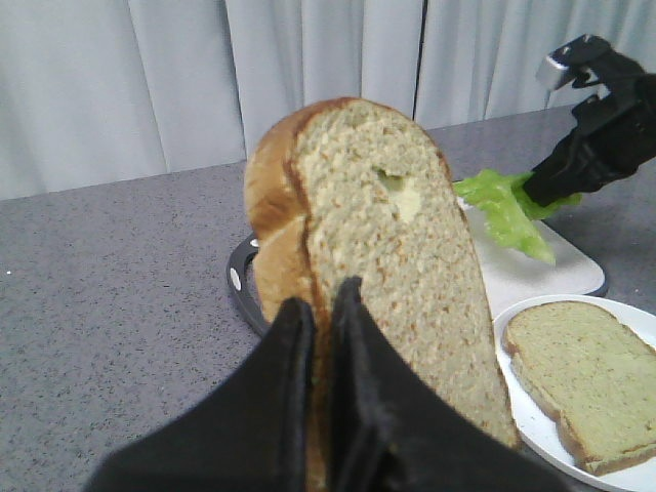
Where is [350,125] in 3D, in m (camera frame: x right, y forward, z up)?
(0.006, 0.138, 0.027)

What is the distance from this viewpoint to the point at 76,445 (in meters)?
0.364

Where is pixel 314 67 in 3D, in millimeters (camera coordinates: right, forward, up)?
(-21, 717, 222)

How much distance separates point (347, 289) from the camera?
0.115 meters

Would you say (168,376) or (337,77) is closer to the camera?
(168,376)

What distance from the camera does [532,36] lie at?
0.816 m

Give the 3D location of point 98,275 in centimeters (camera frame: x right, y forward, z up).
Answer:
(-24.1, 53.0, -5.4)

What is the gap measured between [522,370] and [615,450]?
0.256 ft

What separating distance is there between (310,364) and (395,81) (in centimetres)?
72.5

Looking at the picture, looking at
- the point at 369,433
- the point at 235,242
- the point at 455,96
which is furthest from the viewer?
the point at 455,96

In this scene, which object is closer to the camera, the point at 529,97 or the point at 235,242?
the point at 235,242

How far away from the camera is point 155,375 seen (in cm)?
41.6

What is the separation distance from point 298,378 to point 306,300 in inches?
1.20

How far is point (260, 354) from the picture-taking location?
8.7 centimetres

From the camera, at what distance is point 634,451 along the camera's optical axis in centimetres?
32.6

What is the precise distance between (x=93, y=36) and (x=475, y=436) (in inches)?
26.15

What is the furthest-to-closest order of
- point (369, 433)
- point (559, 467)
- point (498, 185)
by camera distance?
1. point (498, 185)
2. point (559, 467)
3. point (369, 433)

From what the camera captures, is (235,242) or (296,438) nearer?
(296,438)

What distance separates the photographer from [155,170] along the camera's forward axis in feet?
2.352

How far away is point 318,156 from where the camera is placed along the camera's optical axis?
0.124m

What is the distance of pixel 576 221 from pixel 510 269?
5.70 inches

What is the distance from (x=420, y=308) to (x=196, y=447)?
94 millimetres

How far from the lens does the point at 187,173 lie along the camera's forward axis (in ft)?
2.373
